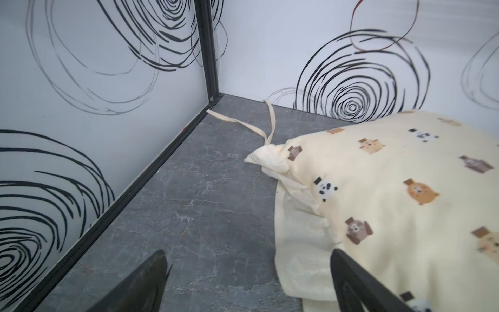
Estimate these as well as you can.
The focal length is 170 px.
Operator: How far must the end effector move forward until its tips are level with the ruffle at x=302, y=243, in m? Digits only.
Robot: 0.110
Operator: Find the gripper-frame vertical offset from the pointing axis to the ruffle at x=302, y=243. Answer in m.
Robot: down: 0.133
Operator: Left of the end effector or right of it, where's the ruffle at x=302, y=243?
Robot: right
